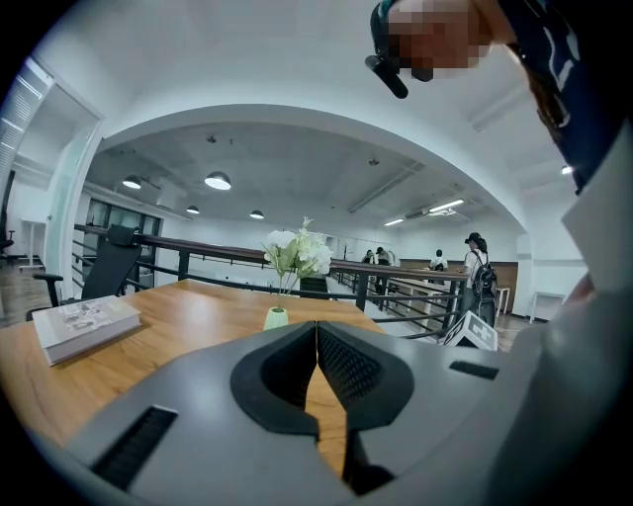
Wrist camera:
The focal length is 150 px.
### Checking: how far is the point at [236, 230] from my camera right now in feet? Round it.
23 feet

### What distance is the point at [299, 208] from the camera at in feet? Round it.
22 feet

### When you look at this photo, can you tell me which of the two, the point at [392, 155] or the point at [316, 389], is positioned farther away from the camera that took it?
the point at [392, 155]

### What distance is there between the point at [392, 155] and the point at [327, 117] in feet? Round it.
10 feet

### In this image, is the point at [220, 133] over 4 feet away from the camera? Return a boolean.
true

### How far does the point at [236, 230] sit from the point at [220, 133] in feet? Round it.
16 feet

